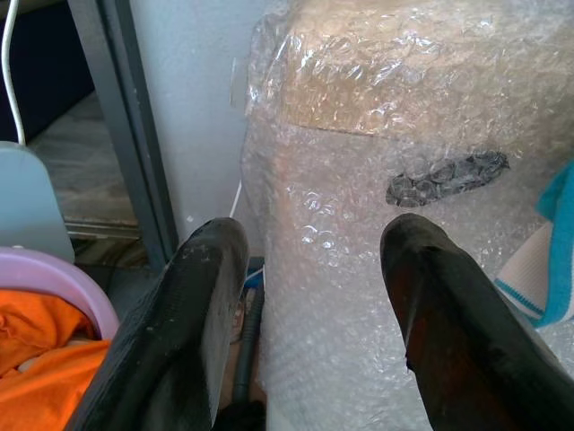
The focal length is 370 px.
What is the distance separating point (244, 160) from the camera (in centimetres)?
23.8

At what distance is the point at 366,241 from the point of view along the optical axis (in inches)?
8.34

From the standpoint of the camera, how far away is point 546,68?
0.511 feet

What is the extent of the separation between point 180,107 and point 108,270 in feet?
1.65

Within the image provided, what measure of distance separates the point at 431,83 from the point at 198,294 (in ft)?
0.48

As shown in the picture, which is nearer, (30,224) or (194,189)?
(30,224)

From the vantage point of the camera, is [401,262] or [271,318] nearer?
[401,262]

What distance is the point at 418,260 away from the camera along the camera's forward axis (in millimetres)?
79

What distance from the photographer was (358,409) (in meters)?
0.30

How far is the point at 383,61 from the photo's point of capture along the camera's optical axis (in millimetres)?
164

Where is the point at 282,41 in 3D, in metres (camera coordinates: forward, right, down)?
(0.177, -0.004, -0.083)

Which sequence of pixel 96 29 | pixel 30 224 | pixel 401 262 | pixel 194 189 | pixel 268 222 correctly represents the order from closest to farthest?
1. pixel 401 262
2. pixel 268 222
3. pixel 30 224
4. pixel 96 29
5. pixel 194 189

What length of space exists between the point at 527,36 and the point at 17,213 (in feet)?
1.67

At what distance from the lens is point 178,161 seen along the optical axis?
0.87 m

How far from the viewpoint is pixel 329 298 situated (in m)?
0.24

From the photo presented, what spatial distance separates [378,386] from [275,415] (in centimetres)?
14.8

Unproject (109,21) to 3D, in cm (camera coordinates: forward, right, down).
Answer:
(63.3, -31.7, -33.6)

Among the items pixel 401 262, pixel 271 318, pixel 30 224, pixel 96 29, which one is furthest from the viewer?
pixel 96 29

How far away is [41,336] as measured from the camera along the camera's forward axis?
33.6 cm

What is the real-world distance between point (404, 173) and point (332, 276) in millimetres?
81

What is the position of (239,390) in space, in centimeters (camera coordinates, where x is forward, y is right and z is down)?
(83.0, -11.7, 40.5)

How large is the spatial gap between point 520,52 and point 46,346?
0.41m

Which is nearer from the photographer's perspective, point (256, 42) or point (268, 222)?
point (256, 42)
